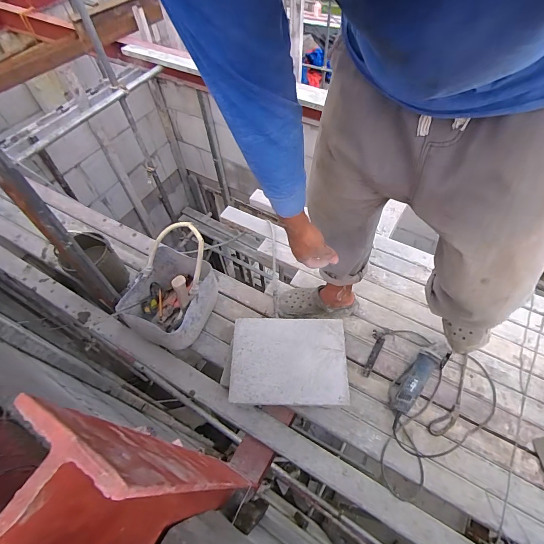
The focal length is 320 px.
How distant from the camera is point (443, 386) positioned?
3.475ft

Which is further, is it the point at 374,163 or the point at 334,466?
the point at 334,466

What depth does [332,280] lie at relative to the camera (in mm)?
1064

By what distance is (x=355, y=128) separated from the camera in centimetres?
57.5

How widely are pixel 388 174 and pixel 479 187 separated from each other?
0.544 feet

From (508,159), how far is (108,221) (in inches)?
60.64

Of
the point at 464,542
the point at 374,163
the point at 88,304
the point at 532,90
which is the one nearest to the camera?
the point at 532,90

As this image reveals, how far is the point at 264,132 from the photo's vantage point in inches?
16.92

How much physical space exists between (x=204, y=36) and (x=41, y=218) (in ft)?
2.072

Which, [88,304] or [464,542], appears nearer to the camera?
[464,542]

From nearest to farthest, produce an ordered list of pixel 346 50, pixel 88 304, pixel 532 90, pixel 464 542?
pixel 532 90, pixel 346 50, pixel 464 542, pixel 88 304

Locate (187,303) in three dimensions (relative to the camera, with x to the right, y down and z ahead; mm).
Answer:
(-269, 100, 1035)

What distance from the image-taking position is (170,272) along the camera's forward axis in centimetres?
126.0

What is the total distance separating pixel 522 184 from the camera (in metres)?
0.419

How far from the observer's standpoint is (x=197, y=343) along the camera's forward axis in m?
1.178

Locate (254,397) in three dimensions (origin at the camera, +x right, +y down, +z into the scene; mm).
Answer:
(-53, 375, 969)

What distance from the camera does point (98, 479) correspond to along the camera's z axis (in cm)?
18.7

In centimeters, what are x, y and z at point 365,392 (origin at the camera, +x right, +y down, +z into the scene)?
(30.8, 39.7, 106.5)

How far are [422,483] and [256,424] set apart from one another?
0.498 meters

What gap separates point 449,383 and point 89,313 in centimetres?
132.9

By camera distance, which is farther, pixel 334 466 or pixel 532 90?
pixel 334 466

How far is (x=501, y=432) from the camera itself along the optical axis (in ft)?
3.232

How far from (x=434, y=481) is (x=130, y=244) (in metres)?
1.426
